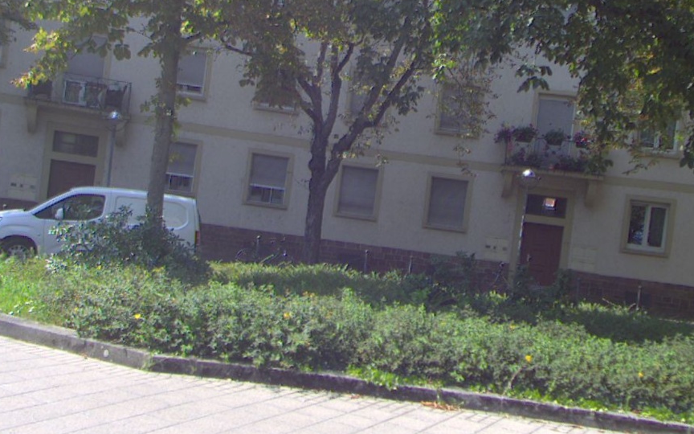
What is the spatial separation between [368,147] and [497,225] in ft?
16.1

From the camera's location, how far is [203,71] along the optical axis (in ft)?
85.1

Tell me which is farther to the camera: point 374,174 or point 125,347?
point 374,174

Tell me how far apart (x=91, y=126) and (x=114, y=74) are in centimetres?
176

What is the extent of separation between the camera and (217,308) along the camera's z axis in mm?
6877

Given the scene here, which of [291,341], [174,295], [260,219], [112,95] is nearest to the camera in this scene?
[291,341]

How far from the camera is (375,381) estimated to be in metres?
6.46

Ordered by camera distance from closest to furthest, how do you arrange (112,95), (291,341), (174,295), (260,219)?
1. (291,341)
2. (174,295)
3. (112,95)
4. (260,219)

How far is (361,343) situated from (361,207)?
19.4 m

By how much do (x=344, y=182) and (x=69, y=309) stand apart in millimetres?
19128

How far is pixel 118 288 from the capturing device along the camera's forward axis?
23.4 feet

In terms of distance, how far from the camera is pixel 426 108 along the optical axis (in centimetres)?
2624

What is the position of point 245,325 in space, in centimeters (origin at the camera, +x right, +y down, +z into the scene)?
(-89, 91, 690)

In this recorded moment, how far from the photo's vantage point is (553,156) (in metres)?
26.0

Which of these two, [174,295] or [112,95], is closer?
[174,295]

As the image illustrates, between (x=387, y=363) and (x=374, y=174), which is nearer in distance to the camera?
(x=387, y=363)

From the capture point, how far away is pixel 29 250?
14938 mm

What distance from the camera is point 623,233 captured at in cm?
2530

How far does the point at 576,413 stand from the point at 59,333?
180 inches

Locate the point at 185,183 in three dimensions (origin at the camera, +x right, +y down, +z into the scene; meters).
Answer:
(-5.31, -1.05, 25.91)

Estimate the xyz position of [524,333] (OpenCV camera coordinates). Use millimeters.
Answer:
(1623, 1025, 7238)

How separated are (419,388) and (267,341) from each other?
133cm

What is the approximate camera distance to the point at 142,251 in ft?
33.0
